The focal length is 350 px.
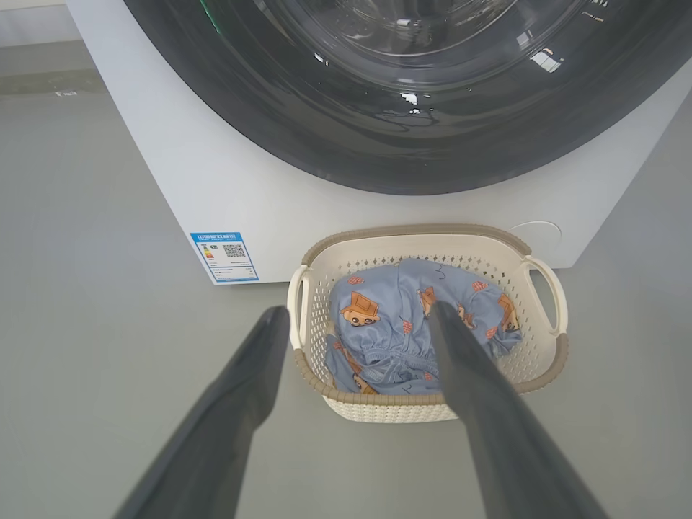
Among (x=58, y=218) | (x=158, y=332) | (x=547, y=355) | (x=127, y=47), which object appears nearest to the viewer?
(x=127, y=47)

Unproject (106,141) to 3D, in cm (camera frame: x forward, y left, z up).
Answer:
(82.5, 54.9, 27.0)

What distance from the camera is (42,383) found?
48.7 centimetres

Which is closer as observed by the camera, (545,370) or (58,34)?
(545,370)

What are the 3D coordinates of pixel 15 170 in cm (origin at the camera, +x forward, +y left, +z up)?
(76.9, 70.8, 19.1)

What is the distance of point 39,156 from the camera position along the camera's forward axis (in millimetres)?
797

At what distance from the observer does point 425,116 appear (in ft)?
1.04

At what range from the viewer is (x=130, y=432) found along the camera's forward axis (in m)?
0.45

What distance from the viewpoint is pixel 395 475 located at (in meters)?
0.40

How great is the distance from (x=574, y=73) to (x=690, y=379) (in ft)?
1.48

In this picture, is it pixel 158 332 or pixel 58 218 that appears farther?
pixel 58 218

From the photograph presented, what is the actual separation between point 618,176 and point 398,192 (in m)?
0.28

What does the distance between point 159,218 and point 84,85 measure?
0.57 meters

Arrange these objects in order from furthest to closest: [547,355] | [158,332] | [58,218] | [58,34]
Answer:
[58,34]
[58,218]
[158,332]
[547,355]

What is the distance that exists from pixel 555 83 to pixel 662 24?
3.21 inches

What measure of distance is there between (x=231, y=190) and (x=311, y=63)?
177 mm

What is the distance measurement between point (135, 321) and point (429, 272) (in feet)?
1.43

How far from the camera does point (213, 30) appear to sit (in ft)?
0.86

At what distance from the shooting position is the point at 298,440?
17.06 inches

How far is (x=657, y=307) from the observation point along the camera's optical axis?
51.5 centimetres

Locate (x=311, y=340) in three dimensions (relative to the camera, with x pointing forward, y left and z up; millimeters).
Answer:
(398, 40, -90)

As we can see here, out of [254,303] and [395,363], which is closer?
[395,363]

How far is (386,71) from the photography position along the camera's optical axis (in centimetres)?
32.1
